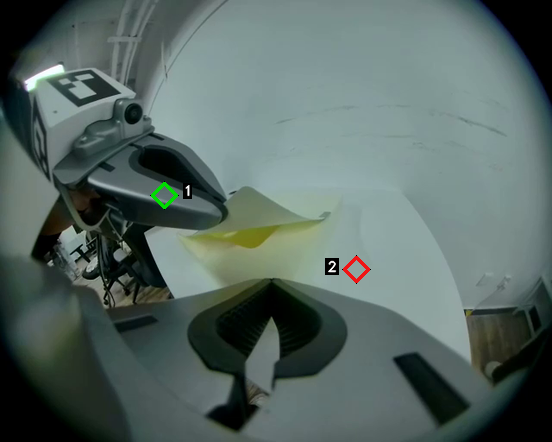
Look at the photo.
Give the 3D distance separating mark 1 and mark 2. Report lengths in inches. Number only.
9.5
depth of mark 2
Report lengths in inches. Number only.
7.0
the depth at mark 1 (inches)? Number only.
2.5
